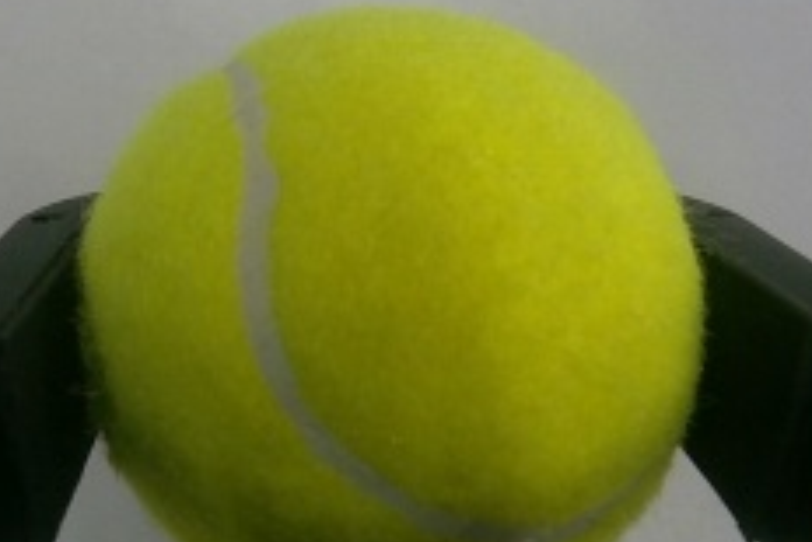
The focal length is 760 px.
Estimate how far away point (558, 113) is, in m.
0.073
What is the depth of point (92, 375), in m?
0.083
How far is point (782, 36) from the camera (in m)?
0.154
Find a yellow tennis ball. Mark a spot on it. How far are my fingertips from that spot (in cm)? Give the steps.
Where the fingertips would meet: pixel (377, 302), depth ≈ 11.2 cm
Yellow tennis ball: pixel (393, 271), depth ≈ 6.8 cm
Ahead = object depth − fingertip depth = 6.8 − 11.2 = -4.4 cm
Right of the fingertips ≈ -0.2 cm
Down from the fingertips ≈ -0.5 cm
Straight-line distance = √(ahead² + right² + down²) = √((-4.4)² + (-0.2)² + (-0.5)²) = 4.4 cm
